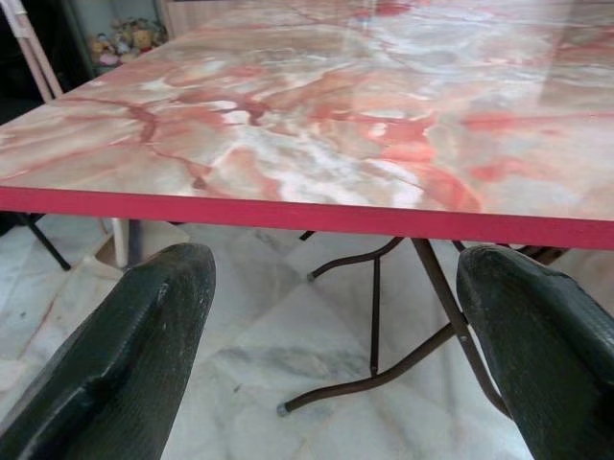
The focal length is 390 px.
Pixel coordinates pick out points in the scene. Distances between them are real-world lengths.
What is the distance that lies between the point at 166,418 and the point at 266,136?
23.5cm

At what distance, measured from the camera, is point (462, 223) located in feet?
0.673

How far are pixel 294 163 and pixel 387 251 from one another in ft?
2.783

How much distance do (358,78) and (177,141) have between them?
0.203 m

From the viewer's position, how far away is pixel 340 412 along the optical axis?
871mm

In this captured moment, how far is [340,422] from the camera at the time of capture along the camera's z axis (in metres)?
0.853

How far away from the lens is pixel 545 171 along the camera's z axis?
235 millimetres

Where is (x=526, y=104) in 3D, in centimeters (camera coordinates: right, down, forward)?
(18.2, -10.1, 32.4)

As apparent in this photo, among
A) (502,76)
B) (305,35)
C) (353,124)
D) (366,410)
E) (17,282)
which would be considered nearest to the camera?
(353,124)

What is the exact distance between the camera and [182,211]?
0.753 feet

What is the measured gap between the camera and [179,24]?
130.4cm

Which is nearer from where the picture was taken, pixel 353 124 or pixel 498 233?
pixel 498 233

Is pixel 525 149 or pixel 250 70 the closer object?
pixel 525 149

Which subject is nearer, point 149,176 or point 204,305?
point 204,305

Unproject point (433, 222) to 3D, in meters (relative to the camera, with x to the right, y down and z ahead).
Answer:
(0.066, -0.002, 0.208)

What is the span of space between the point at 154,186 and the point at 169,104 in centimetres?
14.8

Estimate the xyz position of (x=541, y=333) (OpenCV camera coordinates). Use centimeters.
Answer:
(4.1, 1.9, 6.9)

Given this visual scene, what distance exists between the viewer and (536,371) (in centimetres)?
7.0

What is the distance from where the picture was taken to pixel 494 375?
0.087m

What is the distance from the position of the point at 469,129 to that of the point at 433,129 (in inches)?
1.04

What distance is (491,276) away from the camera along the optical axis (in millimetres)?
87

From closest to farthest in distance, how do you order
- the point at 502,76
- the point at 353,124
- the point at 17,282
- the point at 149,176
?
the point at 149,176 < the point at 353,124 < the point at 502,76 < the point at 17,282

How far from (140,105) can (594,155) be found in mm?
357
